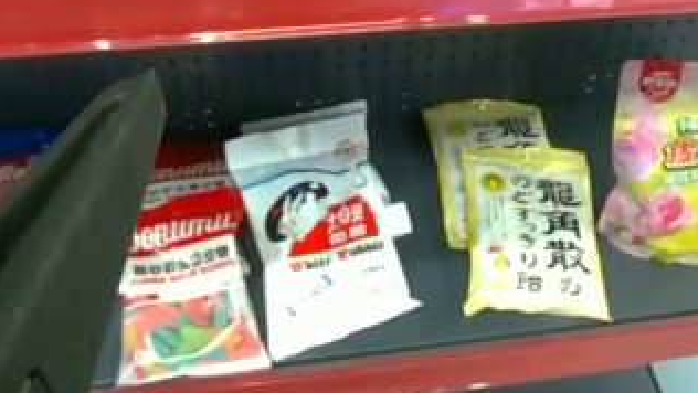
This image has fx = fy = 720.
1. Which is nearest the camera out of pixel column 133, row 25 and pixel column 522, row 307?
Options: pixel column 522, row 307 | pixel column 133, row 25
pixel column 133, row 25
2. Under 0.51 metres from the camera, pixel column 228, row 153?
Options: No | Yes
No
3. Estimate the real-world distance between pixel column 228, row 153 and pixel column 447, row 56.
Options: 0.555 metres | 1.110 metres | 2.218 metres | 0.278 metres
0.278 metres
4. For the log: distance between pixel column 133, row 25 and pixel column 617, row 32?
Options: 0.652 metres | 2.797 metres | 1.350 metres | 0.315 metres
0.652 metres
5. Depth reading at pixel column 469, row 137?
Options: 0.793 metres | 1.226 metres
0.793 metres
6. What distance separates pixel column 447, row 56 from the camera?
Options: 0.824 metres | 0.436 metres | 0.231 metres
0.824 metres
